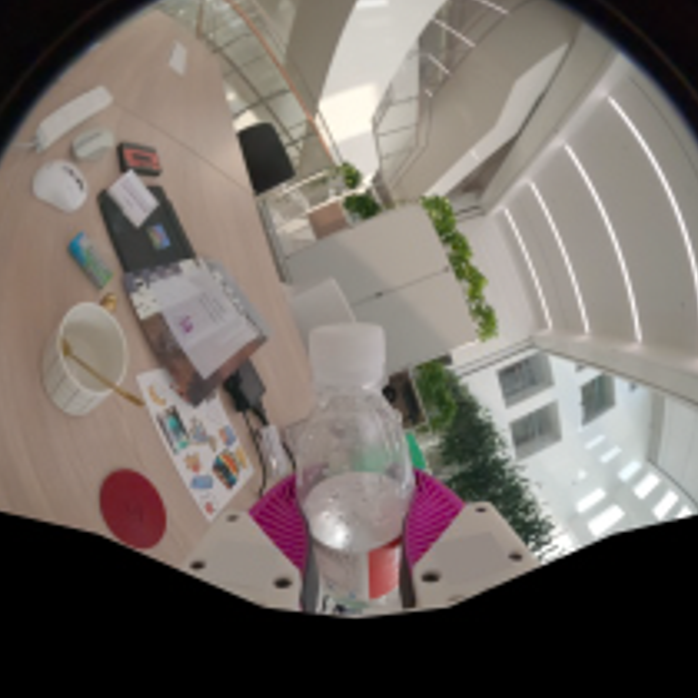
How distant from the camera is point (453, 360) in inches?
266.98

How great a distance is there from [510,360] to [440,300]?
16.141 feet

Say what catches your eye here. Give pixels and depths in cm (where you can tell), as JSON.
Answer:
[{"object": "white cap", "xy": [344, 347]}, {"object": "dark chair", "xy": [267, 154], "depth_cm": 119.7}, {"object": "clear plastic water bottle", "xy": [353, 440]}]

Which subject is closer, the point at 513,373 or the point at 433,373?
the point at 433,373

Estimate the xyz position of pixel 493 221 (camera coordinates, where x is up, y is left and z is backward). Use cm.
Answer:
(346.0, -384.3, -653.9)

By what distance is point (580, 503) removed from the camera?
11.033 feet

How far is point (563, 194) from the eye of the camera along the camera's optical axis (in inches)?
149.84

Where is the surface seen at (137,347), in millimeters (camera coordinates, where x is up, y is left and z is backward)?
(3, 267, -294)

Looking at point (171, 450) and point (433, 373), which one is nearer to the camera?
point (171, 450)

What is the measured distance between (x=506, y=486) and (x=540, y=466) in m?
3.545

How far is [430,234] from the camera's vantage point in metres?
2.612

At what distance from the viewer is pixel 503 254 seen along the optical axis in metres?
6.520

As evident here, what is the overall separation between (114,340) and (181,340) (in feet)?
0.518

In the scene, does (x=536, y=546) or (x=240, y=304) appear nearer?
(x=240, y=304)

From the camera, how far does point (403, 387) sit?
9.520 ft

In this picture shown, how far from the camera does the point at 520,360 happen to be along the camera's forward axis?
20.463ft

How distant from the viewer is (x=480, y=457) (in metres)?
3.332

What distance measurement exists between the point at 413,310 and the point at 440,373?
2.240 ft
